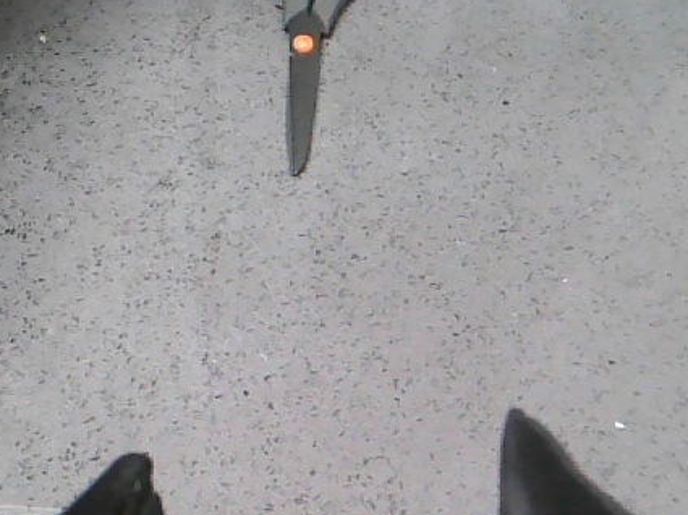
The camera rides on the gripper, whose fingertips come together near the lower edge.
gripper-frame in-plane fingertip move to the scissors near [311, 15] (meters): left by 0.010 / up by 0.058
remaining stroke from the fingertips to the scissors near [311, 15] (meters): 0.323
